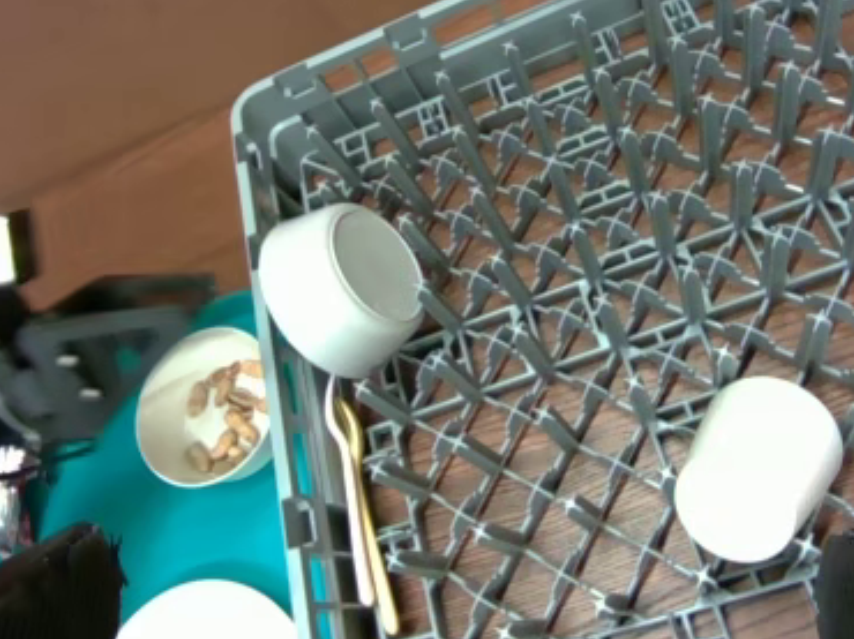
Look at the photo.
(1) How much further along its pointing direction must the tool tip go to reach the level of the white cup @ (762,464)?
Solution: 8.4in
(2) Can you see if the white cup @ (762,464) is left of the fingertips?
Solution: no
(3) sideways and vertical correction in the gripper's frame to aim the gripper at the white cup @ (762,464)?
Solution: 5.4in to the right and 5.8in down
